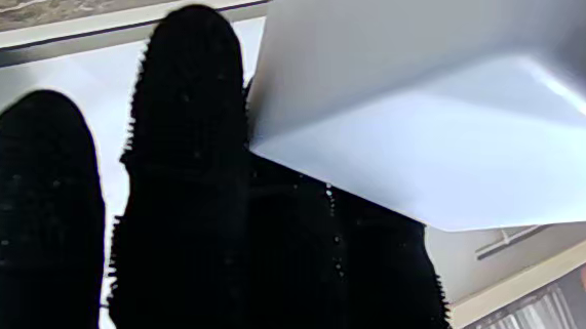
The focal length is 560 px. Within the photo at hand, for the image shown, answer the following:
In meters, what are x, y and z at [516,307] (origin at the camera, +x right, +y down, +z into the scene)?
(0.297, 0.191, 0.733)

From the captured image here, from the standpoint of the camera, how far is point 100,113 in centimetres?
61.1

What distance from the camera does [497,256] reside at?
2.425 feet

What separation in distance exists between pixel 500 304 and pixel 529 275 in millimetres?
65

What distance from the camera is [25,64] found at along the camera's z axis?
1.935 feet

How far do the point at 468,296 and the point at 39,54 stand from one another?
0.58 meters

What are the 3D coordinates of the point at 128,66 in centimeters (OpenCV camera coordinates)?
(-18.2, -10.9, 63.1)

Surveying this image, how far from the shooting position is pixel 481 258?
0.73 meters

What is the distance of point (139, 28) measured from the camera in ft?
2.03

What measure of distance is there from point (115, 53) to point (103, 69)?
23 mm

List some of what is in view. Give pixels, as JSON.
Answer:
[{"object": "cap", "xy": [481, 57]}]

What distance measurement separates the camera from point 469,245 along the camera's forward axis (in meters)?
0.73

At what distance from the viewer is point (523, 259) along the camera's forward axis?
75.4 cm

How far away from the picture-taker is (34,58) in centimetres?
59.1
